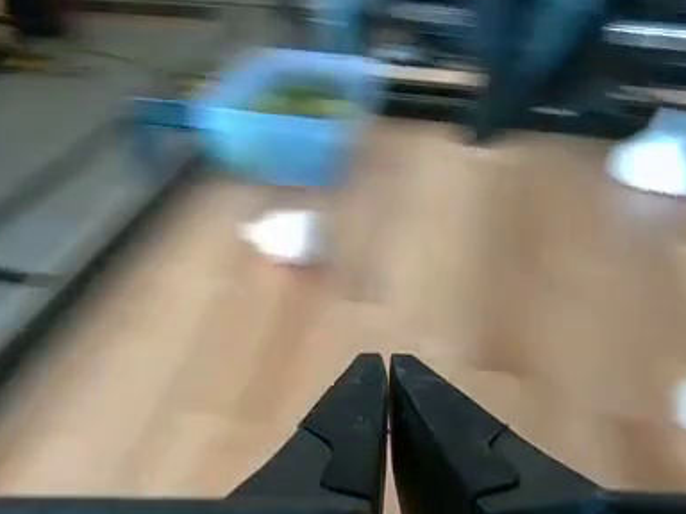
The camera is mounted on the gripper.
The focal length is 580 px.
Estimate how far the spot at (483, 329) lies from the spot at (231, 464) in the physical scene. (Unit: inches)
7.0

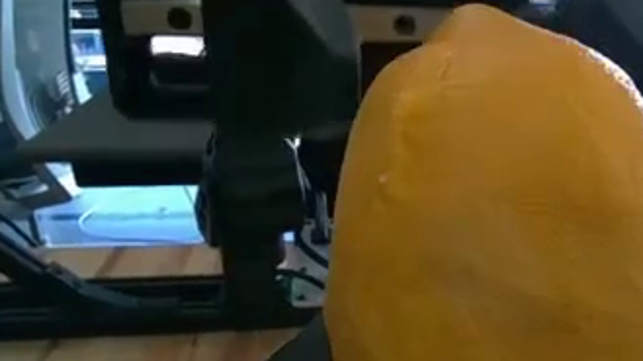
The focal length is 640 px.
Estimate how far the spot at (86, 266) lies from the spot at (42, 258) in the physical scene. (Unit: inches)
5.5

